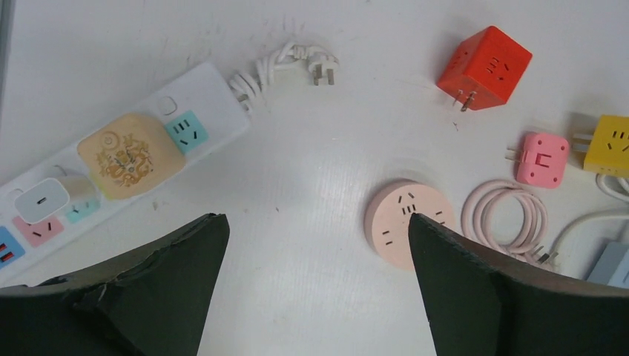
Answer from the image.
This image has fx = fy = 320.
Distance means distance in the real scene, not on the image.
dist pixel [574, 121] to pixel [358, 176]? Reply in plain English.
The vector from pixel [574, 121] to pixel [358, 176] has a length of 0.294 metres.

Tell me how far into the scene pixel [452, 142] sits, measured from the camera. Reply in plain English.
Along the camera's viewing axis, pixel [452, 142] is 0.394 metres out.

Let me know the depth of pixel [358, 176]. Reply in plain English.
The distance between the lens and pixel [358, 176] is 0.384 metres.

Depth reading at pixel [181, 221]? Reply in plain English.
From where the picture was taken, pixel [181, 221] is about 0.365 metres away.

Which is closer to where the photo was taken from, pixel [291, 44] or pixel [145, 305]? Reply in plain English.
Between pixel [145, 305] and pixel [291, 44], the nearer to the camera turns out to be pixel [145, 305].

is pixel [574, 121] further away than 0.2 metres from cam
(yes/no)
yes

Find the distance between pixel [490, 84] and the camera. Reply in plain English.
Pixel [490, 84] sits 0.335 metres from the camera.

